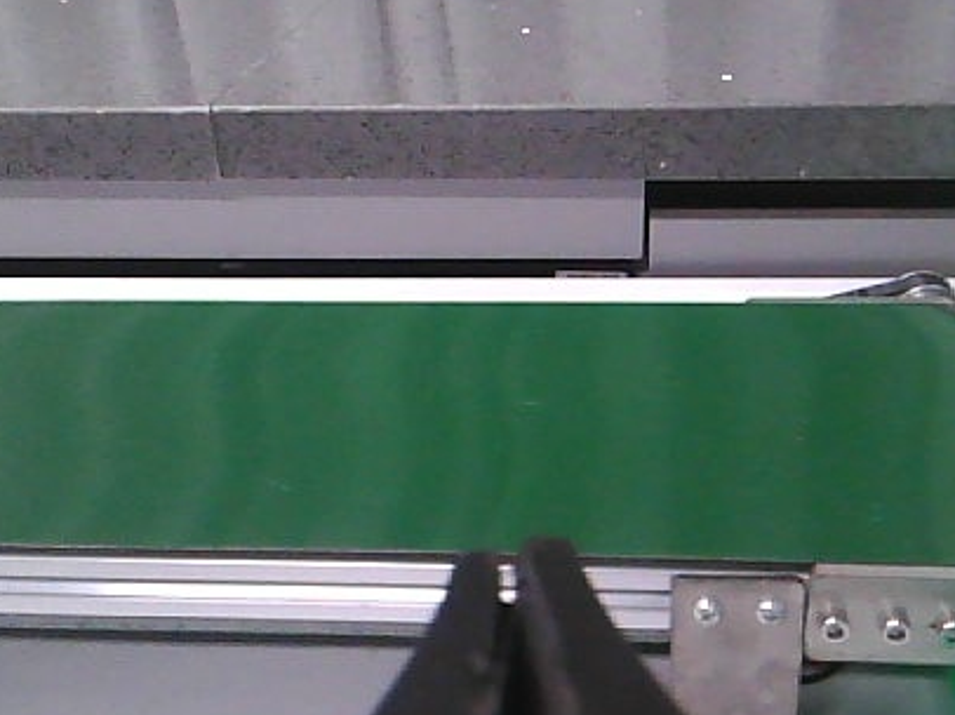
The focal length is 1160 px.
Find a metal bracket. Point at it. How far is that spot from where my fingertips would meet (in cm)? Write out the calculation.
Where the fingertips would meet: at (533, 636), depth: about 11.7 cm
Metal bracket: at (737, 626), depth: about 29.8 cm
Ahead = object depth - fingertip depth = 29.8 - 11.7 = 18.1 cm
Right of the fingertips: about 5.7 cm
Down from the fingertips: about 4.7 cm
Distance = sqrt(ahead^2 + right^2 + down^2) = sqrt(18.1^2 + 5.7^2 + 4.7^2) = 19.5 cm
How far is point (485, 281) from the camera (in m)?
0.621
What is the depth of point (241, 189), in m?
0.613
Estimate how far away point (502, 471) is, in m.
0.335
